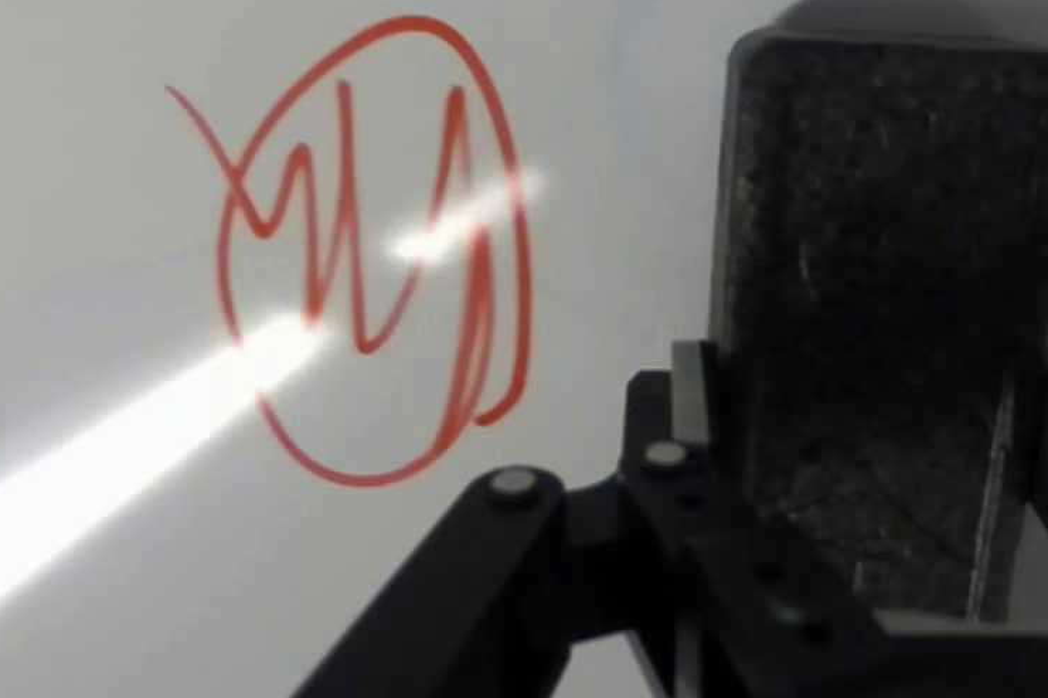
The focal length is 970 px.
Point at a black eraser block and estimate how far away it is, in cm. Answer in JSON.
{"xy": [902, 139], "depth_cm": 13.6}
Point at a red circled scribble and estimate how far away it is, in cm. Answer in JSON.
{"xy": [241, 210], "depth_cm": 18.2}
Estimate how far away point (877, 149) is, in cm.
13.6
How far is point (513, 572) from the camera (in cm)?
10.3
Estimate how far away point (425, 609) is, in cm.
9.7
